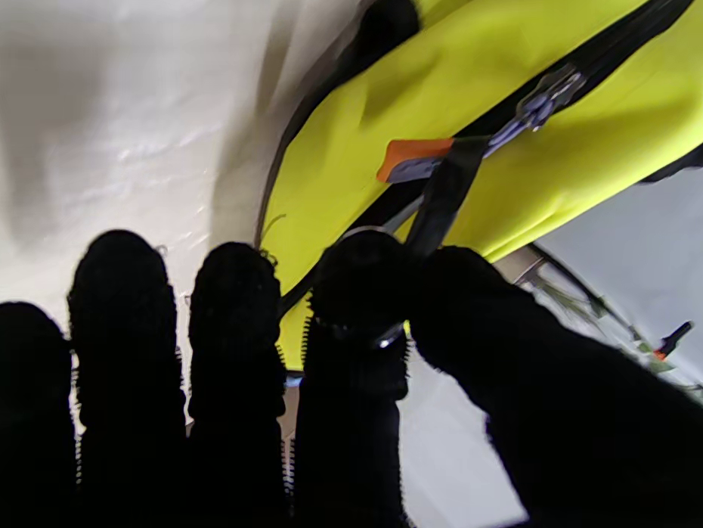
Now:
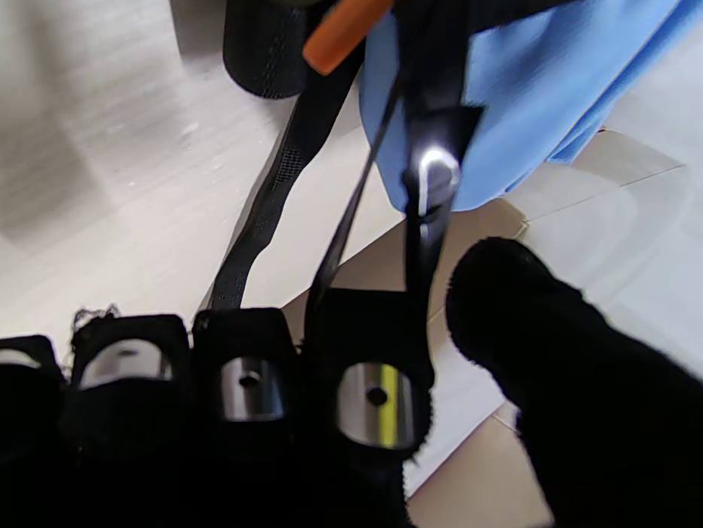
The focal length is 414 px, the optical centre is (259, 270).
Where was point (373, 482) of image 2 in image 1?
on the gripper
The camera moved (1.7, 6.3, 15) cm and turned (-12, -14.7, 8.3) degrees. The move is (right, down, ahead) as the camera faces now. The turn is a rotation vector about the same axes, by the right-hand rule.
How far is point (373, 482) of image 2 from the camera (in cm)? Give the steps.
In image 1: it moves with the camera, so can't triangulate
Depth by eye ≈ 6.0 cm
